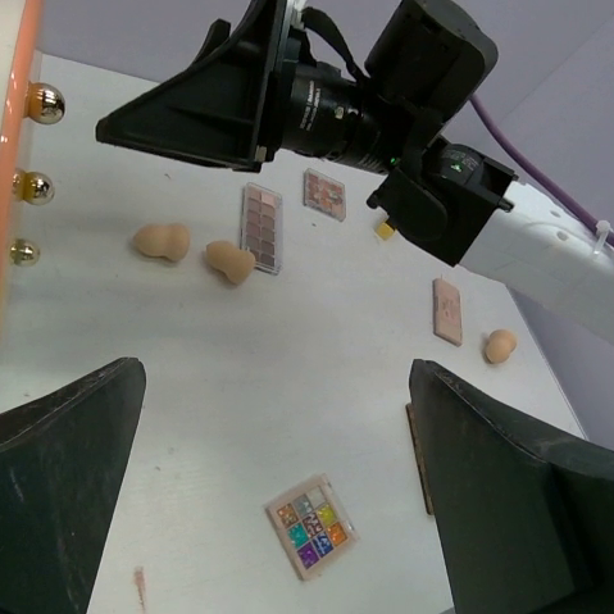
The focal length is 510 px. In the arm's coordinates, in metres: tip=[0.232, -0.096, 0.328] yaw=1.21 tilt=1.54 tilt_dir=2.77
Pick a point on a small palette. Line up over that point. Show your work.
Small palette: at (315, 531)
Where the gripper would land: (72, 559)
Error right in the picture ≈ 0.206 m
Error up in the picture ≈ 0.047 m
Picture right, in the arm's axes = (cos(yaw), sin(yaw)) = (cos(1.21), sin(1.21)) = (0.353, 0.936)
Picture up, in the arm's axes = (-sin(yaw), cos(yaw)) = (-0.936, 0.353)
Move = error right × picture right + error up × picture up = 0.206 × (0.353, 0.936) + 0.047 × (-0.936, 0.353) = (0.029, 0.209) m
New position = tip + move = (0.232, -0.096) + (0.029, 0.209) = (0.261, 0.113) m
Length of the move = √(0.029² + 0.209²) = 0.211 m
Lined up already (within 0.02 m)? 0.211 ≥ 0.02, so no
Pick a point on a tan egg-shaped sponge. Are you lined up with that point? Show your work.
Tan egg-shaped sponge: at (232, 262)
Where the gripper would land: (72, 559)
Error right in the picture ≈ 0.080 m
Error up in the picture ≈ 0.300 m
Picture right, in the arm's axes = (cos(yaw), sin(yaw)) = (cos(1.21), sin(1.21)) = (0.353, 0.936)
Picture up, in the arm's axes = (-sin(yaw), cos(yaw)) = (-0.936, 0.353)
Move = error right × picture right + error up × picture up = 0.080 × (0.353, 0.936) + 0.300 × (-0.936, 0.353) = (-0.253, 0.181) m
New position = tip + move = (0.232, -0.096) + (-0.253, 0.181) = (-0.021, 0.085) m
Length of the move = √((-0.253)² + 0.181²) = 0.311 m
Lined up (within 0.02 m)? 0.311 ≥ 0.02, so no
